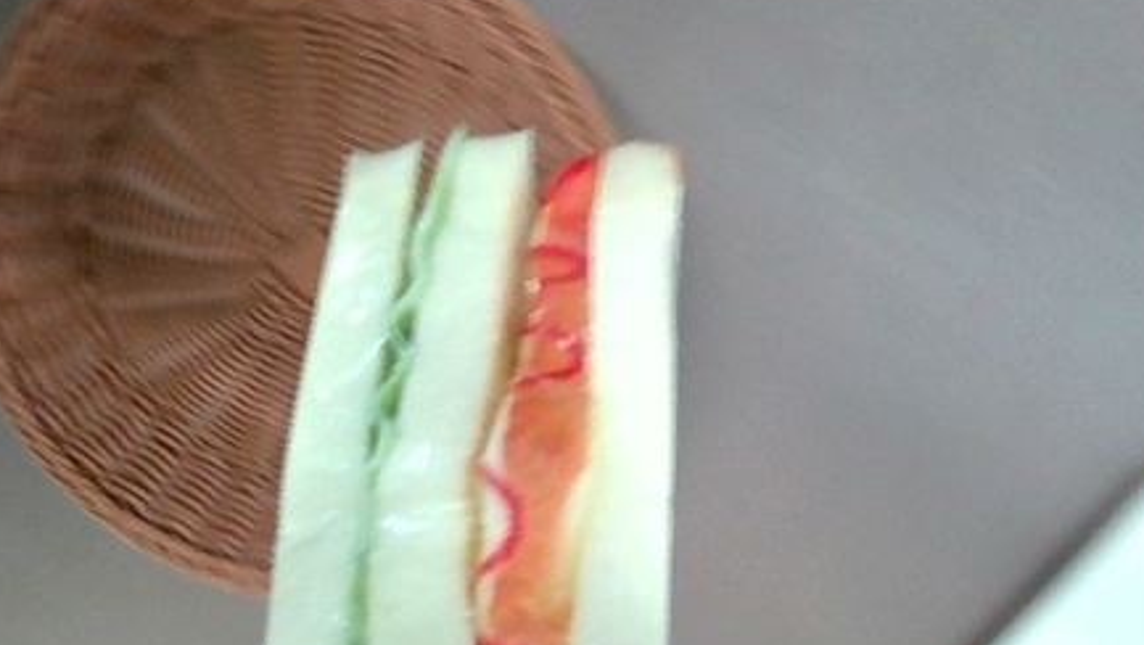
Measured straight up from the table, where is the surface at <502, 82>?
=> 32 millimeters.
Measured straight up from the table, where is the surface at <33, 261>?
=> 39 millimeters.
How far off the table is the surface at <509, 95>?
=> 30 millimeters.
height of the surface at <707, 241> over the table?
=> 0 millimeters.
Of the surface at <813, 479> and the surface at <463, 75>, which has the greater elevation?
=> The surface at <463, 75>.
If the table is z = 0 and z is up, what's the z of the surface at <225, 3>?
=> 26 millimeters.
